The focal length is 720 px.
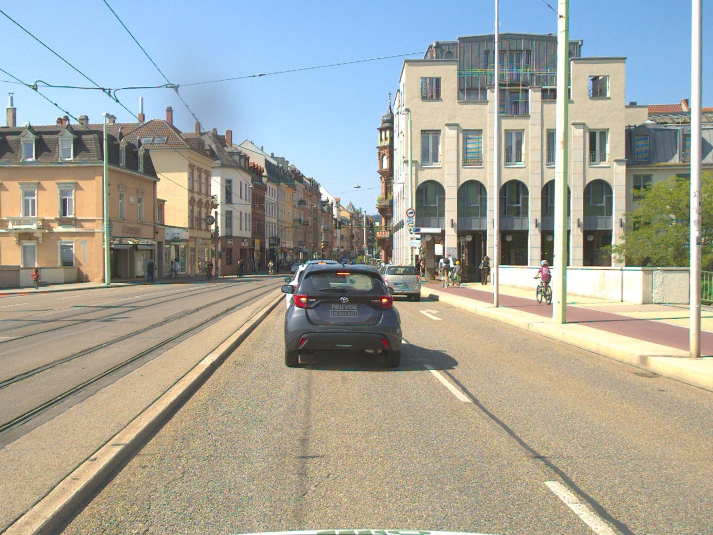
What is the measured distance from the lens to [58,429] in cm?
616

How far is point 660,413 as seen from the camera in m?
7.66

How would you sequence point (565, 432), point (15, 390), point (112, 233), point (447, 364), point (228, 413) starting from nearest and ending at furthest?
point (565, 432)
point (228, 413)
point (15, 390)
point (447, 364)
point (112, 233)

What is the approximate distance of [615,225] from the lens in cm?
4956

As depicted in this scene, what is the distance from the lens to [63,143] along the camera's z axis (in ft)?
167

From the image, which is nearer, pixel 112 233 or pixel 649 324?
pixel 649 324

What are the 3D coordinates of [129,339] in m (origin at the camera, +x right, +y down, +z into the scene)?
(-4.40, 1.31, 13.79)

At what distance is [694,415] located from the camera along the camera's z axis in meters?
7.65

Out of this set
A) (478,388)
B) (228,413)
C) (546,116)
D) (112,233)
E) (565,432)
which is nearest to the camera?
(565,432)

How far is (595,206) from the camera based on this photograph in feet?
164

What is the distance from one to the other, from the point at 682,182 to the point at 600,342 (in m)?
33.7

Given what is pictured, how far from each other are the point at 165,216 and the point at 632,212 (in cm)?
4353

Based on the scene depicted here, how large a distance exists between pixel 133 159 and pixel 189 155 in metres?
14.0

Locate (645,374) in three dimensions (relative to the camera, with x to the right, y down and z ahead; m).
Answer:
(4.18, 1.47, 10.54)

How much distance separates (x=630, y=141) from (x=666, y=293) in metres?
30.9

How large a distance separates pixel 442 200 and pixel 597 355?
124 feet

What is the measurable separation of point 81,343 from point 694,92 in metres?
10.9

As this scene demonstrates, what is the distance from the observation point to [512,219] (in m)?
49.8

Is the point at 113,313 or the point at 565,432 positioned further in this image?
the point at 113,313

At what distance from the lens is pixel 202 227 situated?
75.4 m

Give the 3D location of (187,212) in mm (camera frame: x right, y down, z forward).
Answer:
(-16691, -5147, 70461)

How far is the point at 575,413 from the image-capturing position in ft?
24.7

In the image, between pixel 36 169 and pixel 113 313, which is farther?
pixel 36 169
